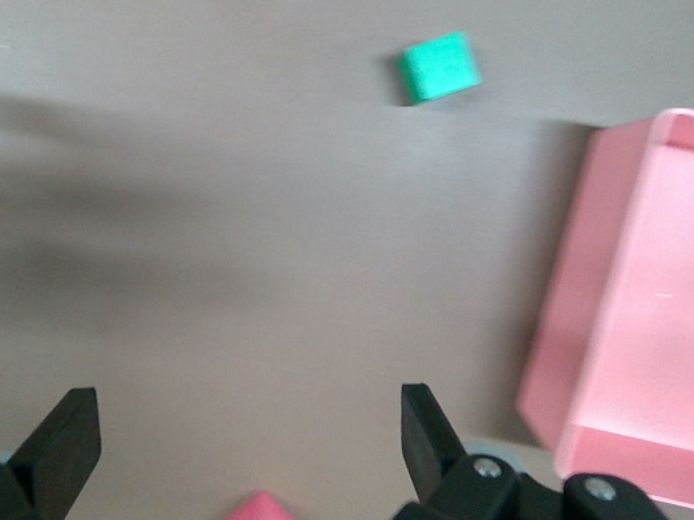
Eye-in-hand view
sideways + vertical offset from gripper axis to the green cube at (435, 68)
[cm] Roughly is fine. right: 15 centimetres, then up: 15 centimetres
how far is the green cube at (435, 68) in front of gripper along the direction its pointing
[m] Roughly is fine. around 0.30 metres
